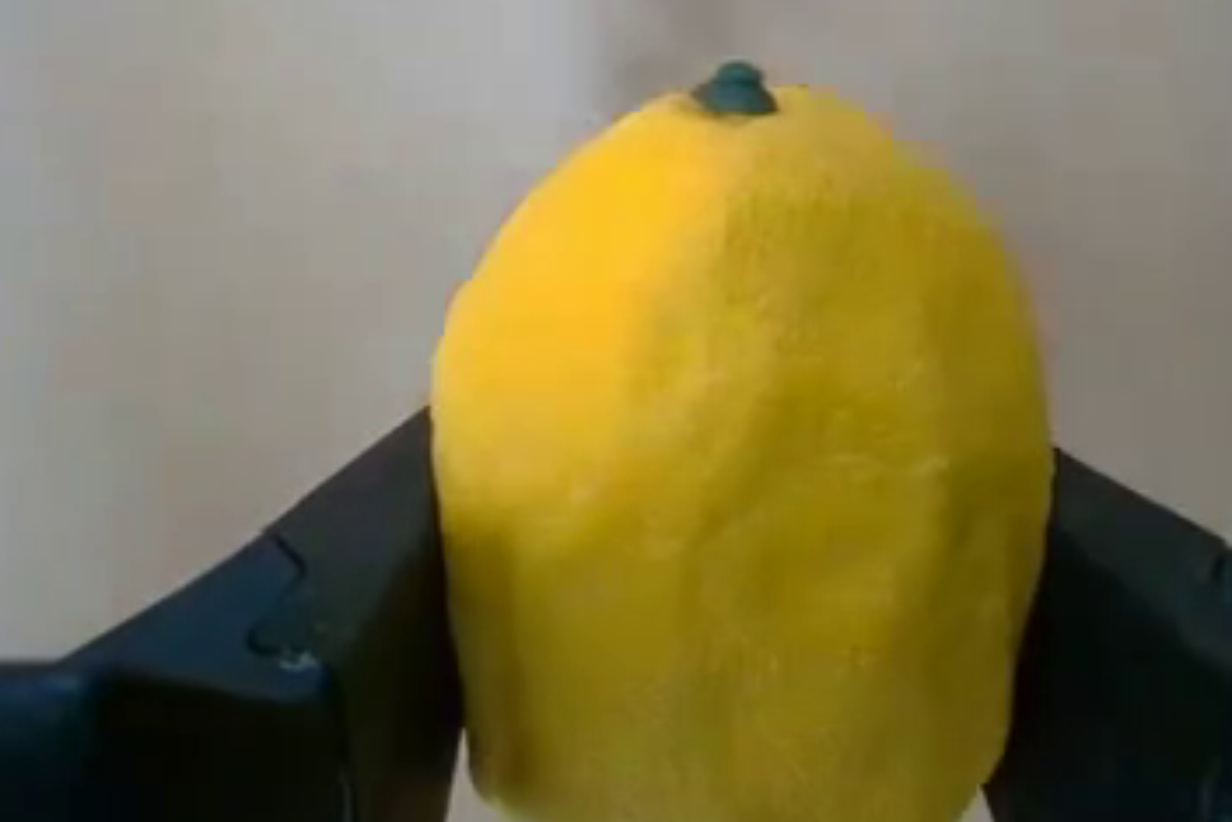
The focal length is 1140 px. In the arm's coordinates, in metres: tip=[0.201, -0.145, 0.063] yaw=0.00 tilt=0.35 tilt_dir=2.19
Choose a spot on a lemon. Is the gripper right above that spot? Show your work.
Lemon: at (740, 466)
Going straight down, the gripper lands at: (671, 445)
Offset right in the picture ≈ 0.009 m
Offset up in the picture ≈ 0.010 m
Picture right, in the arm's axes = (cos(yaw), sin(yaw)) = (cos(0.00), sin(0.00)) = (1.000, 0.000)
Picture up, in the arm's axes = (-sin(yaw), cos(yaw)) = (0.000, 1.000)
Move = offset right × picture right + offset up × picture up = 0.009 × (1.000, 0.000) + 0.010 × (0.000, 1.000) = (0.009, 0.010) m
New position = tip + move = (0.201, -0.145) + (0.009, 0.010) = (0.210, -0.135) m
Distance to move = √(0.009² + 0.010²) = 0.013 m
Lined up (within 0.02 m)? 0.013 < 0.02, so yes
